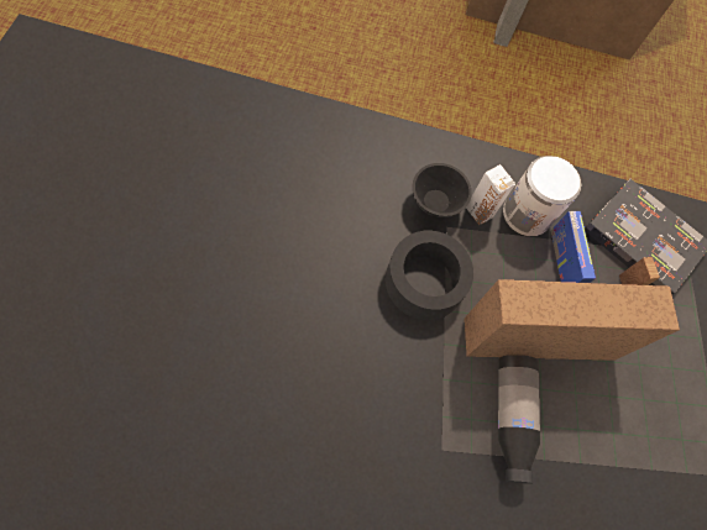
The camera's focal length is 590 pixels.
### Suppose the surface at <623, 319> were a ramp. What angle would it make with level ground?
0°

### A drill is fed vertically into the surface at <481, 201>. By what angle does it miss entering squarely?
90°

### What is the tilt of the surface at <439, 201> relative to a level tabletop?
0°

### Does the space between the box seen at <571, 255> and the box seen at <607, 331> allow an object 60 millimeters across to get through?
No

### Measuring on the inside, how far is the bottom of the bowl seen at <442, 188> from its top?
37 millimeters

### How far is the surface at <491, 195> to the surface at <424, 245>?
112 millimeters

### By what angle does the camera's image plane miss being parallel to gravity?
68°

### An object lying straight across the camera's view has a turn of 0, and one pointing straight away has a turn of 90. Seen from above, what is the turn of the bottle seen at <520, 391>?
84°

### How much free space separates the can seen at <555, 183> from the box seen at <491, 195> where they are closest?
15 millimeters

